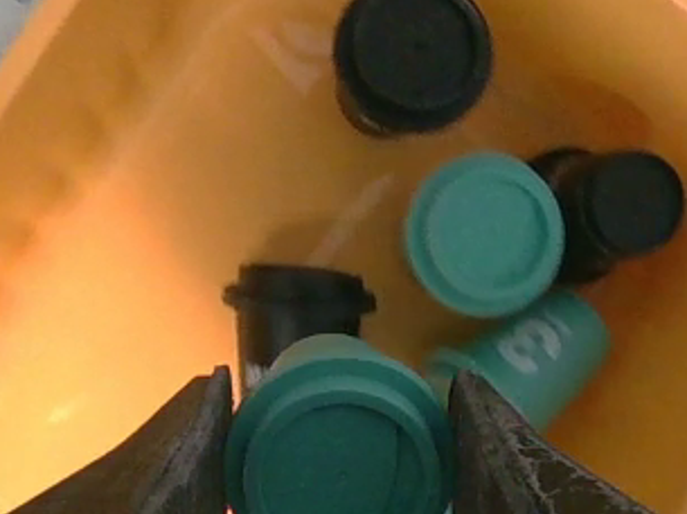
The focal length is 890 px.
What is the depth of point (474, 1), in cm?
20.0
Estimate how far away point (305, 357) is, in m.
0.145
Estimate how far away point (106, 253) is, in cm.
22.4
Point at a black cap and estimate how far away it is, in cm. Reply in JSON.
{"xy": [411, 39], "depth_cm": 19.4}
